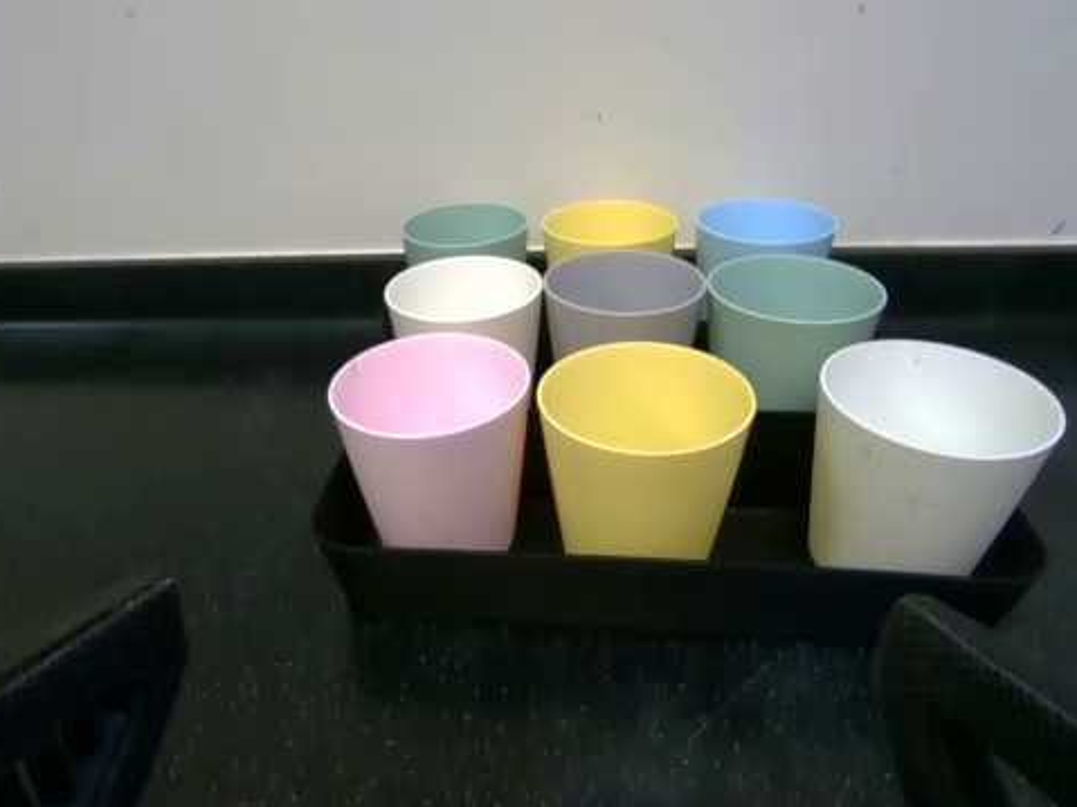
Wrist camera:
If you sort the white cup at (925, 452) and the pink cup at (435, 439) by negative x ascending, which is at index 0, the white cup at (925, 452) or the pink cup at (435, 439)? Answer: the white cup
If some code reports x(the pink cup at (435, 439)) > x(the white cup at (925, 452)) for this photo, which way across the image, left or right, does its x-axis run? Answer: left
